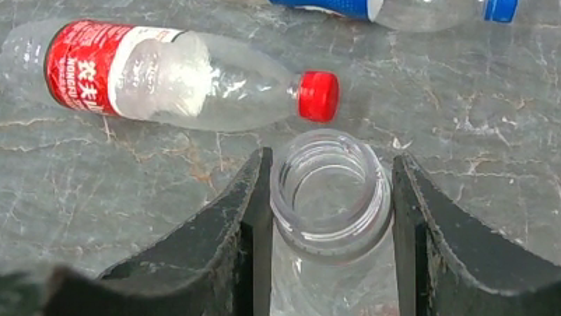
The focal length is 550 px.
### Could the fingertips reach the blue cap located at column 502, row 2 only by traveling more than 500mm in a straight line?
No

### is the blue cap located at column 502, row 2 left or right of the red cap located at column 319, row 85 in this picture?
Right

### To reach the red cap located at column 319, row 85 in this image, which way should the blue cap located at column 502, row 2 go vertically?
Down

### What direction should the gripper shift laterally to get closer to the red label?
Left

